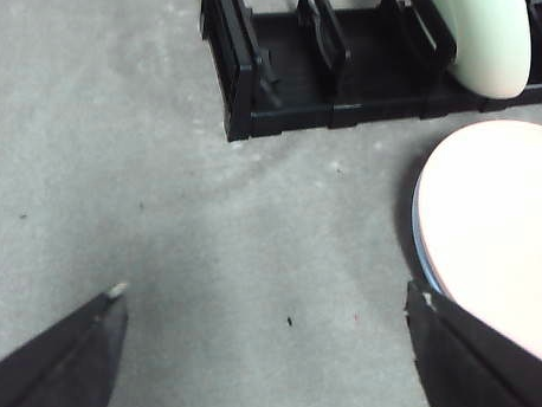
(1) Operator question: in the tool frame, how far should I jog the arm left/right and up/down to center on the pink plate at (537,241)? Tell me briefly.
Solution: Go 19.2 centimetres right and 11.3 centimetres down.
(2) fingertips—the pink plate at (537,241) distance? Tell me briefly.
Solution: That's about 32.7 centimetres.
